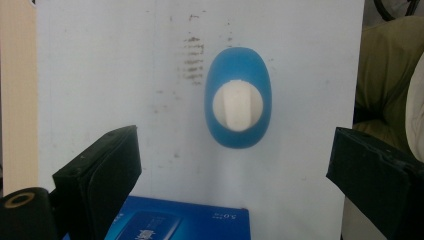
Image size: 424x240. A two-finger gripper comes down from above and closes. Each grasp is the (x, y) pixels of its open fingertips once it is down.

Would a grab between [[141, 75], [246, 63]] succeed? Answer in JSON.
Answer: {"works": false, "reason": "finger_hits_object"}

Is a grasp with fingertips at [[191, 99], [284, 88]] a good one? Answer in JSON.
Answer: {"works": true}

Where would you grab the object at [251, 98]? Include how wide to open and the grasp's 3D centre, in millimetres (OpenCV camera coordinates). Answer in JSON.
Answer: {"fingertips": [[191, 96], [286, 95]], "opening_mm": 70, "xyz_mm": [20, -18, 162]}

